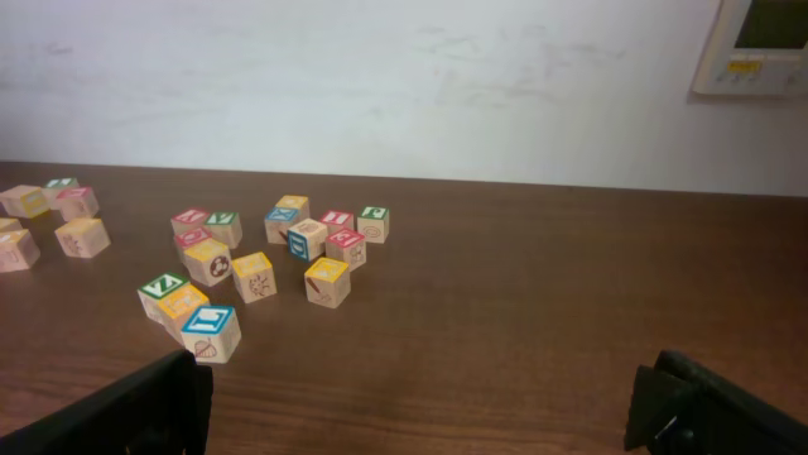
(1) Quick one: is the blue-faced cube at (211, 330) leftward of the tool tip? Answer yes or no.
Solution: yes
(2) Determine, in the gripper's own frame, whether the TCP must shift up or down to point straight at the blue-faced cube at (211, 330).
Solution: down
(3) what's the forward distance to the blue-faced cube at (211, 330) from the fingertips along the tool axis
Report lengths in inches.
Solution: 6.6
